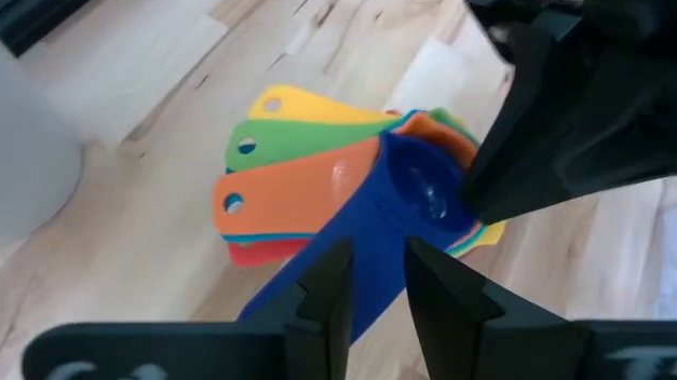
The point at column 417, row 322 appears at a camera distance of 90 millimeters.
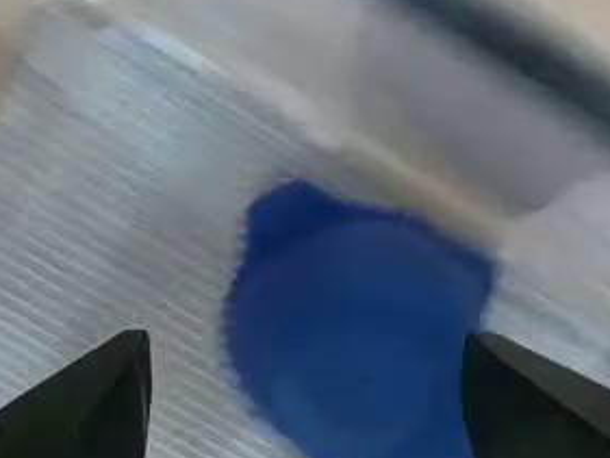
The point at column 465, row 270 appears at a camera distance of 150 millimeters.
